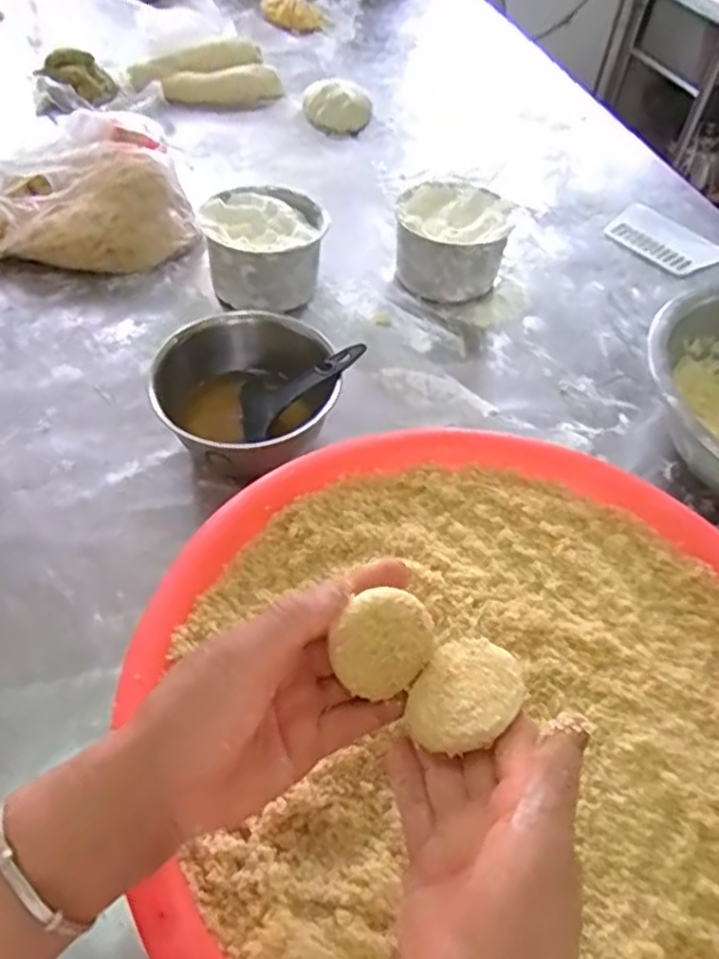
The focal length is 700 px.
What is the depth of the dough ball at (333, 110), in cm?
116.2
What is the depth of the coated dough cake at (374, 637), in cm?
37.7
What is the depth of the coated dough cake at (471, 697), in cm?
36.4
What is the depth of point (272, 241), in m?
0.814
